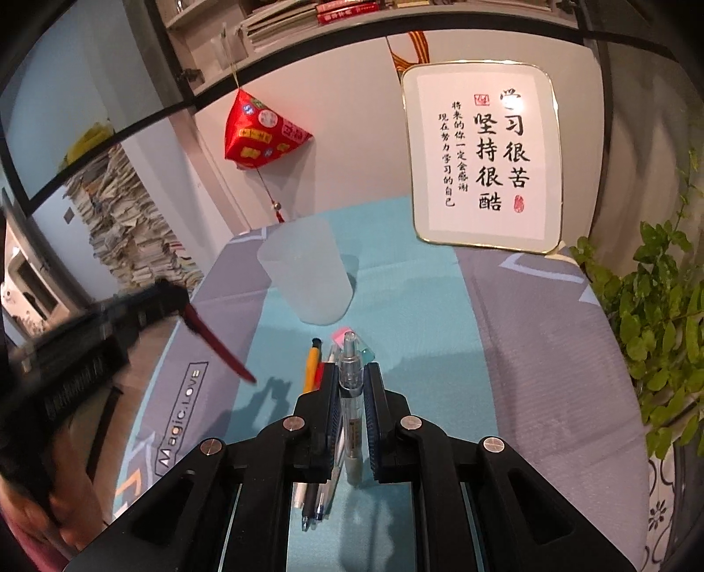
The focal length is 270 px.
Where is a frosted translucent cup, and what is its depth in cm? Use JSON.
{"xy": [308, 277], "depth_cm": 24.7}
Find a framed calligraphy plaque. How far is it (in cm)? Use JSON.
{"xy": [484, 159], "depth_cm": 25.6}
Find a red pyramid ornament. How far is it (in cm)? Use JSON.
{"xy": [264, 132], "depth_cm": 45.7}
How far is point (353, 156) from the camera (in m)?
0.581
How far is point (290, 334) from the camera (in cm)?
30.2
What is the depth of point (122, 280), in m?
1.175
